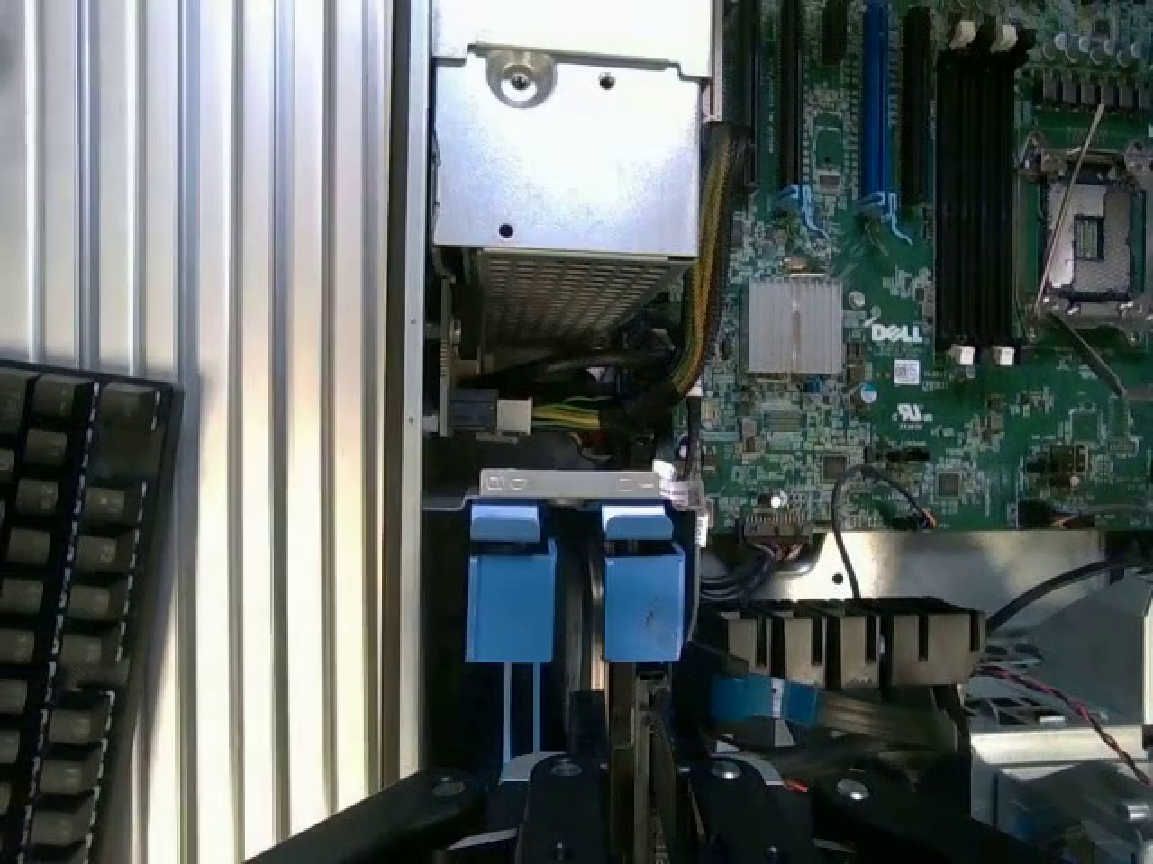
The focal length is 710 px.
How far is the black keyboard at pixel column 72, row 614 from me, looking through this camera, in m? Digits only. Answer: 0.268
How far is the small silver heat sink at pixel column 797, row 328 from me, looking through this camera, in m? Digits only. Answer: 0.311
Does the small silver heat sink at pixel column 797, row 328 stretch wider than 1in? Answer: yes
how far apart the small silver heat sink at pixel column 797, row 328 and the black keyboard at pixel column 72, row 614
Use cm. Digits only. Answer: 31.4
